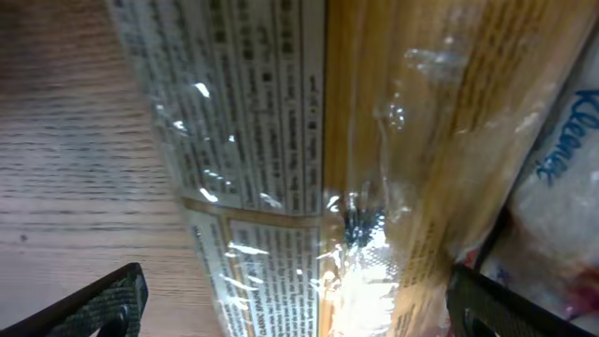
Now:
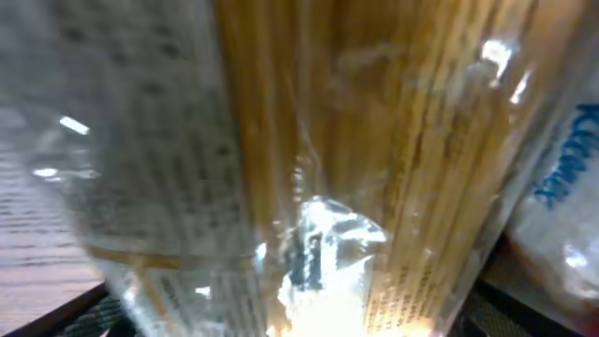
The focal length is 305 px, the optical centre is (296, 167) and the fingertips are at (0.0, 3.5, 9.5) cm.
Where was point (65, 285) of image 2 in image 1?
[125, 249]
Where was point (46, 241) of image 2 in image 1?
[116, 209]
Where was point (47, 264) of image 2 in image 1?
[113, 229]
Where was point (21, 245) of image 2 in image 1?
[95, 211]
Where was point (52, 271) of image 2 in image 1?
[117, 236]
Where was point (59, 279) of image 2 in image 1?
[121, 244]
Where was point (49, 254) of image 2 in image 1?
[116, 220]
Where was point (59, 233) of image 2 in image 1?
[128, 201]
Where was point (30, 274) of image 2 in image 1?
[98, 238]
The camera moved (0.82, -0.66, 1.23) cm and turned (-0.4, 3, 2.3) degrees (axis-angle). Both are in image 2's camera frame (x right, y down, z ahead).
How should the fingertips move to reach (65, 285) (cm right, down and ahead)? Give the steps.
Same point in image 1: (125, 249)
Lens distortion: small
Without the rotation = (125, 249) rotated by (0.4, -3, -2.3) degrees = (107, 257)
Shift in x = 107 - 65 = 42 px
Pixels from centre = 107 - 296 = -189 px
Depth = (focal length × move right - pixels from centre × move ahead) / shift = (305 × 0.82 - (-189) × 1.23) / 42 = (250.1 - (-232.47)) / 42 = 482.57 / 42 = 11.5 cm
Right of the camera = (x - centre x) × depth / focal length = (65 - 296) × 11.5 / 305 = -8.7 cm
Down from the camera = (y - centre y) × depth / focal length = (285 - 167) × 11.5 / 305 = 4.4 cm
From the fingertips = (right, down, depth) - fingertips = (-8.7, 4.4, 11.5) - (0.0, 3.5, 9.5) = (-8.7, 0.9, 2.0) cm
If I closed now, would that point be between the fingertips? no
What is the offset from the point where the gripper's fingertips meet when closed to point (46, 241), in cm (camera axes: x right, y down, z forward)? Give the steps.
Same point in image 1: (116, 209)
Lens distortion: small
Without the rotation = (116, 209) rotated by (0.4, -3, -2.3) degrees = (96, 216)
Shift in x = 96 - 46 = 50 px
Pixels from centre = 96 - 296 = -200 px
Depth = (focal length × move right - pixels from centre × move ahead) / shift = (305 × 0.82 - (-200) × 1.23) / 50 = (250.1 - (-246)) / 50 = 496.1 / 50 = 9.9 cm
Right of the camera ≈ -8.3 cm
Down from the camera ≈ 2.5 cm
From the fingertips = (right, down, depth) - fingertips = (-8.3, 2.5, 9.9) - (0.0, 3.5, 9.5) = (-8.3, -1.0, 0.4) cm
If I closed now, would that point be between the fingertips? no
